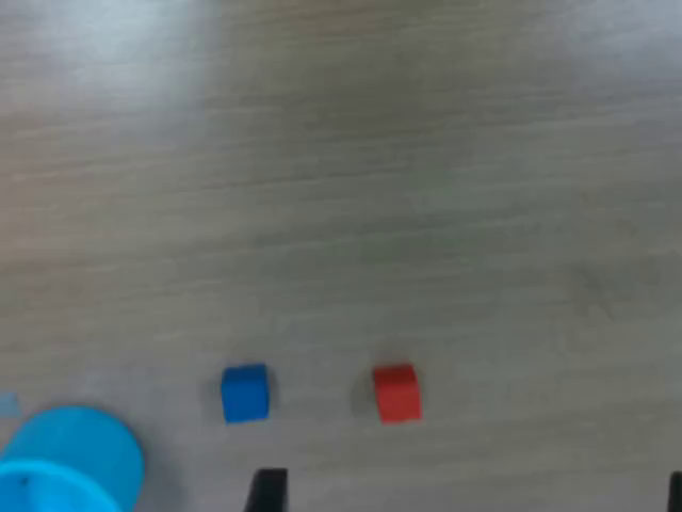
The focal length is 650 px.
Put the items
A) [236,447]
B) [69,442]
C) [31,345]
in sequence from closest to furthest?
[69,442], [31,345], [236,447]

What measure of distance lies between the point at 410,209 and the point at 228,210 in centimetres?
10.8

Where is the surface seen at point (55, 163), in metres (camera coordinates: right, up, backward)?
(-0.160, 0.053, -0.370)

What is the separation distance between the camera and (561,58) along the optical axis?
1.220 feet

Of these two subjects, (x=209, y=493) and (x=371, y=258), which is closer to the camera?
(x=371, y=258)

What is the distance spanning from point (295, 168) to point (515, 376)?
19.6cm

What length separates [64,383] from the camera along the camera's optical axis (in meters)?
0.406

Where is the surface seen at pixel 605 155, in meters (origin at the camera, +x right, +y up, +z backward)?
(0.157, 0.061, -0.389)

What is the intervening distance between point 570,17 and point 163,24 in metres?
0.224

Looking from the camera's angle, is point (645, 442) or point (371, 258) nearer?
point (371, 258)

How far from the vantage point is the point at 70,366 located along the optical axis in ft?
1.324

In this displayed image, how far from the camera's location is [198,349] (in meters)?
0.406

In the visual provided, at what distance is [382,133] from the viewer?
377 millimetres

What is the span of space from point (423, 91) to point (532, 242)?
11.5cm

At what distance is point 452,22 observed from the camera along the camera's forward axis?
14.28 inches

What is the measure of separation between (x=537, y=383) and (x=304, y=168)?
207mm

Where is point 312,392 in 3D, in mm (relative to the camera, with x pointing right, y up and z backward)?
(-18, -86, -419)

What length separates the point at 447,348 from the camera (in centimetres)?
41.7

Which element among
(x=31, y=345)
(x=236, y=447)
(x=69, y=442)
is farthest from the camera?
(x=236, y=447)

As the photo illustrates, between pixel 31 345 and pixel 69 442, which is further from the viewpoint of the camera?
pixel 31 345

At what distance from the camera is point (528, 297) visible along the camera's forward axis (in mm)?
411

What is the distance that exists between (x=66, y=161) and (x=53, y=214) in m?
0.032

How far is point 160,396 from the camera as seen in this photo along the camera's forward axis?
0.413m
